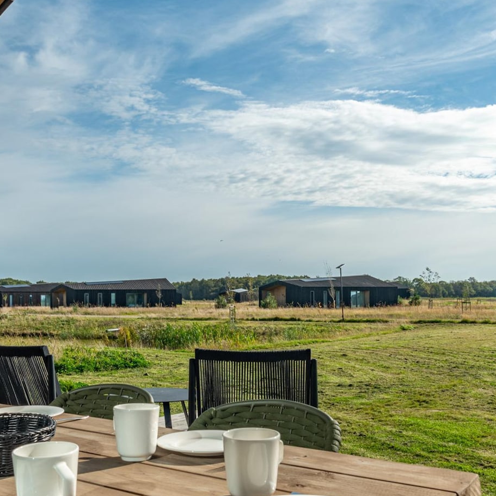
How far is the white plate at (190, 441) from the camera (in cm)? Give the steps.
Edge pixels: (156, 443), (223, 443)
True span ≈ 16.7 cm
Apparent span = 223 − 156 = 67 px
Focal length ≈ 590 px
Depth = focal length × true span / apparent span = 590 × 16.7 / 67 = 147.1 cm
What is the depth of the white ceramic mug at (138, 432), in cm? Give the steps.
Edge pixels: (136, 403), (136, 461)
True span ≈ 13.3 cm
Apparent span = 461 − 403 = 58 px
Depth = focal length × true span / apparent span = 590 × 13.3 / 58 = 135.3 cm
